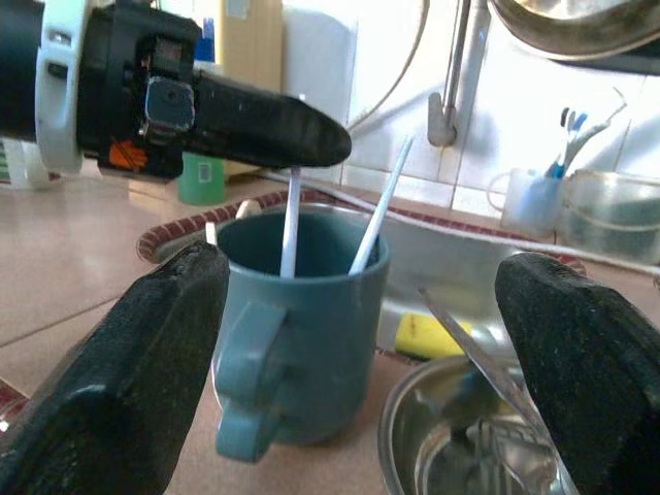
<question>which of the mug seen at (299, 339) and the spot at pixel (194, 353) does the camera see from farther away
It may not be in the frame, in which case answer "absent".</question>
<answer>The mug seen at (299, 339)</answer>
<question>Estimate depth: the spot at pixel (56, 294).</question>
<answer>Around 30.6 cm</answer>
<question>The spot at pixel (25, 257) is how far from the camera?</question>
<answer>Around 35.6 cm</answer>
